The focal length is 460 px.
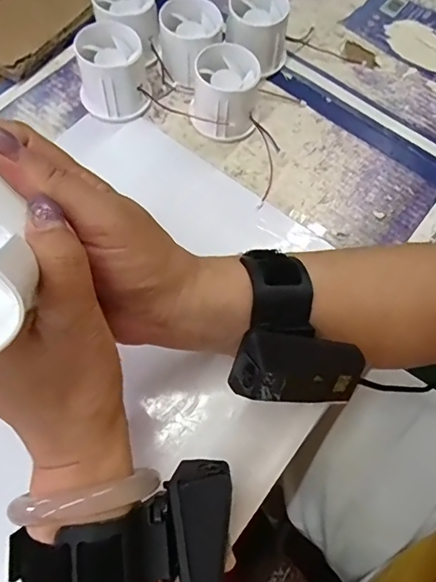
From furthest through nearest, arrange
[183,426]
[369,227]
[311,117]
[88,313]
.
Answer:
[311,117]
[369,227]
[183,426]
[88,313]

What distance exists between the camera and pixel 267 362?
0.705 feet

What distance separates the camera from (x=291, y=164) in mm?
388

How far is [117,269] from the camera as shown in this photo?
0.212 m

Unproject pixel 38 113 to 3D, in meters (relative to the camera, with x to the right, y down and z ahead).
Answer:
(-0.149, -0.147, 0.397)

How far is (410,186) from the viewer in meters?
0.384

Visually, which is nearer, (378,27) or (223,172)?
(223,172)

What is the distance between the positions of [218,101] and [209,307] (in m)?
0.196

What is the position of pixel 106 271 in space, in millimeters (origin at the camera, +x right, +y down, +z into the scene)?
(-51, -9, 214)

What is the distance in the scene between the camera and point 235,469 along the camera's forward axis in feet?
0.984

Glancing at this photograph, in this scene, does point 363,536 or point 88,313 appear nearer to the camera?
point 88,313

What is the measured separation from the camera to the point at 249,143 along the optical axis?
0.394 meters

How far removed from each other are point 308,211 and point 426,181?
107 mm

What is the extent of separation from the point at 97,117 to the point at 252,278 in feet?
0.768

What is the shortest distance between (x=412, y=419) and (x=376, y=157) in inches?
9.25

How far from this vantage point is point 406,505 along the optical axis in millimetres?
395

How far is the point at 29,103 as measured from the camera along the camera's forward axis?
40.0cm

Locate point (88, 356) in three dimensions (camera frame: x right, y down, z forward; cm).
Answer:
(-5.5, 2.8, 19.8)

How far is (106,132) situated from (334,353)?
26.9 cm

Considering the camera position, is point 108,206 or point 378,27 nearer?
point 108,206

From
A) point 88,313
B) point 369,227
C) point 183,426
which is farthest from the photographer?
point 369,227

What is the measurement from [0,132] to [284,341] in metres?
0.156

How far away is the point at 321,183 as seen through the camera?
1.252 ft
